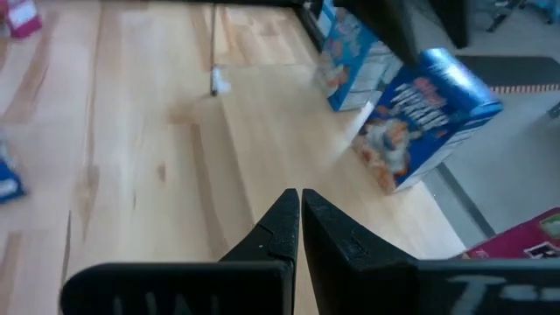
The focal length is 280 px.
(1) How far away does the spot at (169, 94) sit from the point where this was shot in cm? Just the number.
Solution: 37.7
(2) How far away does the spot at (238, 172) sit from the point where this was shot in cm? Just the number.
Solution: 27.8
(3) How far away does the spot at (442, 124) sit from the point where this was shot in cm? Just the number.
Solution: 22.6
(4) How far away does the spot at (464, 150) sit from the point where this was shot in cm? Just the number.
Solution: 174.9
